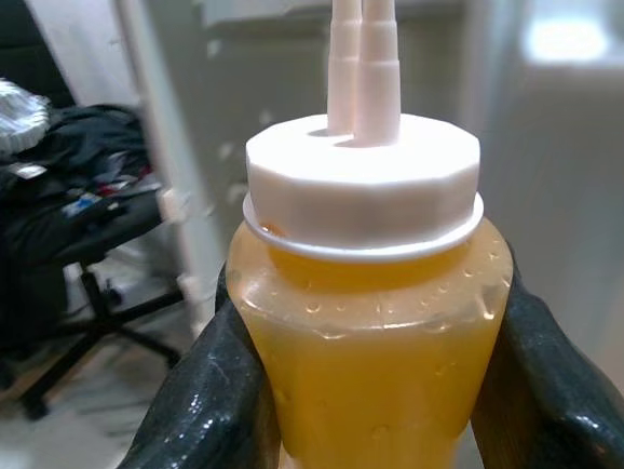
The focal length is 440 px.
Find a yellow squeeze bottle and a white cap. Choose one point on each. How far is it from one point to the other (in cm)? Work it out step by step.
Yellow squeeze bottle: pixel (370, 272), depth: about 5.8 cm
White cap: pixel (365, 183), depth: about 5.4 cm
Offset across the image: about 1.1 cm
Depth offset = 5.8 - 5.4 = 0.4 cm
Total distance = sqrt(offset across the image^2 + depth offset^2) = sqrt(1.1^2 + 0.4^2) = 1.2 cm
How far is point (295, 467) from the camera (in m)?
0.08
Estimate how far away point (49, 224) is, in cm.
87.0
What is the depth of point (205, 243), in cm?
58.9
